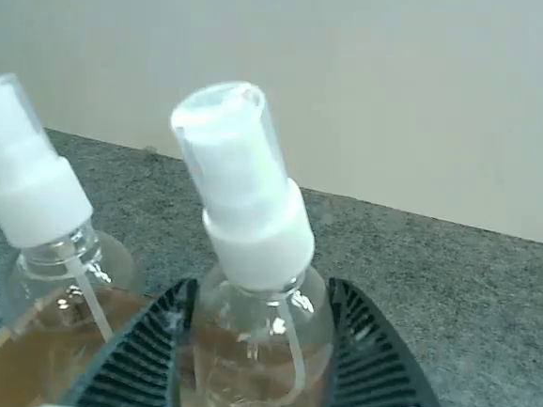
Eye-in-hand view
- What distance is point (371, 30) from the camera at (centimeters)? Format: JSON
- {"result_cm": 25.6}
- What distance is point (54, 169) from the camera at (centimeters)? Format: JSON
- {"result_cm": 11.1}
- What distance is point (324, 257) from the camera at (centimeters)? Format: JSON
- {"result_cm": 27.0}
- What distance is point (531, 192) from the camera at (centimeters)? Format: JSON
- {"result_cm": 27.8}
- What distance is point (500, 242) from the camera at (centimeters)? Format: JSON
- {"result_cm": 29.1}
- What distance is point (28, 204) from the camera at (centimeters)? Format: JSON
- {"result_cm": 10.9}
